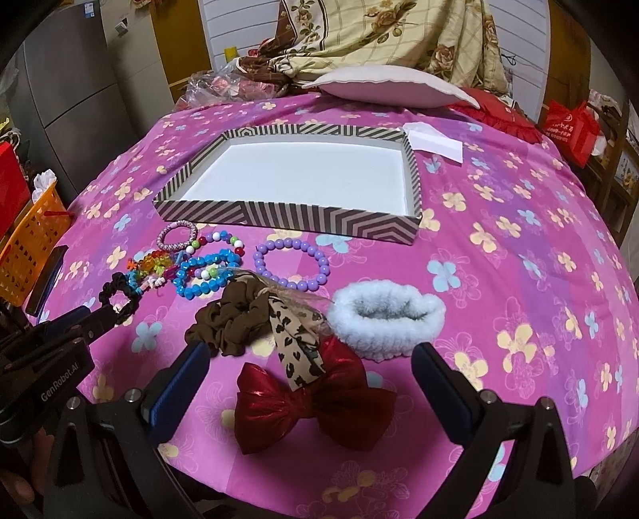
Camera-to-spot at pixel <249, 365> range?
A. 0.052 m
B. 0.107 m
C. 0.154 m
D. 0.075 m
C
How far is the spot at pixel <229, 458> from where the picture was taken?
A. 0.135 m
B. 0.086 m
A
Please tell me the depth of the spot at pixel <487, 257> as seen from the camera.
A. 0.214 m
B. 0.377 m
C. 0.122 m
A
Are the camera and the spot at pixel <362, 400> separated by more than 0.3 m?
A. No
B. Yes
A
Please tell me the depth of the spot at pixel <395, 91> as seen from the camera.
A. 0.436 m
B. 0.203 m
A
